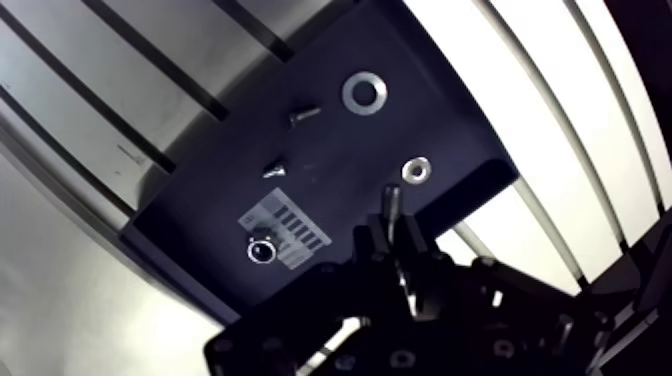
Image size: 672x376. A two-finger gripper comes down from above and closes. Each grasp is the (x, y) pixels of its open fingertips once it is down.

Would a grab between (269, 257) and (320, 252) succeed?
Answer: No

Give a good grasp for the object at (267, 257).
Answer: [[233, 237], [295, 249]]

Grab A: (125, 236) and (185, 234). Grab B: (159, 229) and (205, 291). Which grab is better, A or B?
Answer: A

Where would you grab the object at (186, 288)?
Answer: [[177, 299], [188, 214]]

